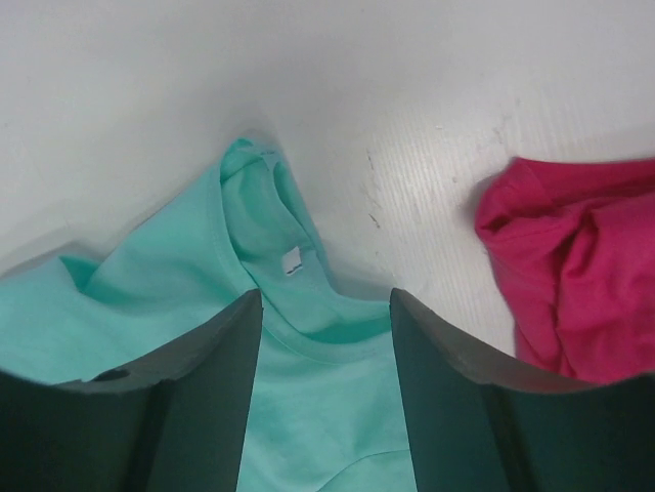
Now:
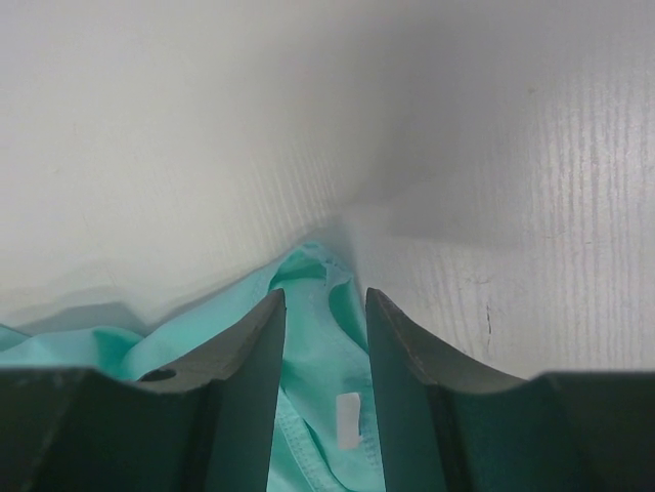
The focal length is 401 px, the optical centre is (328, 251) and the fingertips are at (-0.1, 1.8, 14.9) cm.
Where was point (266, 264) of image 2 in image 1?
[212, 162]
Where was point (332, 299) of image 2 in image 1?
[275, 180]
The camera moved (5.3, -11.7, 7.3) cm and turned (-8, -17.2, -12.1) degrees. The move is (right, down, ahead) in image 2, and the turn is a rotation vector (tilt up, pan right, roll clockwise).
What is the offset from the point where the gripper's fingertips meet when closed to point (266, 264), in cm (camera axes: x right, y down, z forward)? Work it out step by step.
In image 1: (212, 162)
Lens distortion: small
Corrected for the turn = (212, 162) rotated by (8, 17.2, 12.1) degrees = (360, 95)
Disparity in y = 95 - 264 = -169 px
Pixels from centre = 95 - 251 = -156 px
Depth = (focal length × move down - pixels from centre × move ahead) / disparity = (401 × (-11.7) - (-156) × 7.3) / (-169) = (-4691.7 - (-1138.8)) / (-169) = -3552.9 / (-169) = 21.0 cm
Right of the camera = (x - centre x) × depth / focal length = (266 - 328) × 21.0 / 401 = -3.2 cm
Down from the camera = (y - centre y) × depth / focal length = (264 - 251) × 21.0 / 401 = 0.7 cm
From the fingertips = (right, down, depth) - fingertips = (-3.2, 0.7, 21.0) - (-0.1, 1.8, 14.9) = (-3.1, -1.1, 6.1) cm
If I closed now, would that point be between the fingertips? no
